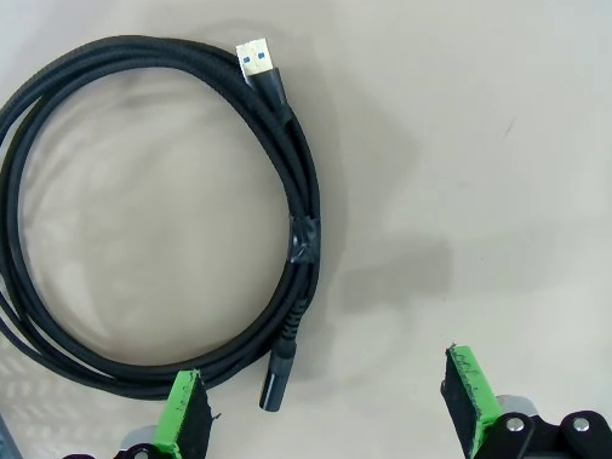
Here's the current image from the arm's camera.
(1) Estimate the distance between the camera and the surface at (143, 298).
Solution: 7.5 inches
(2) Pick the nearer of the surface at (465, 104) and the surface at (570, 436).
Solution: the surface at (570, 436)
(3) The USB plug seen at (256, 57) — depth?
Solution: 6.1 inches
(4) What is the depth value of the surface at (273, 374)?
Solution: 7.5 inches
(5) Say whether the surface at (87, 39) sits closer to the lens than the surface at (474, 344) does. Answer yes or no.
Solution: yes
